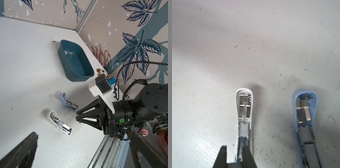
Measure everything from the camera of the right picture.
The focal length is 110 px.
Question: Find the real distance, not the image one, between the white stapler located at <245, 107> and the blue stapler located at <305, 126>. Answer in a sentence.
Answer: The estimated distance from the blue stapler located at <305, 126> to the white stapler located at <245, 107> is 8.8 cm.

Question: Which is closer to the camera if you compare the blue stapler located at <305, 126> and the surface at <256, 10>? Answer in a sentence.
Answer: In the comparison between the blue stapler located at <305, 126> and the surface at <256, 10>, the closer to the camera is the blue stapler located at <305, 126>.

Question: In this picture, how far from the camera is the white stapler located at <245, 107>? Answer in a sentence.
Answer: From the viewpoint of this photo, the white stapler located at <245, 107> is 18.6 cm away.

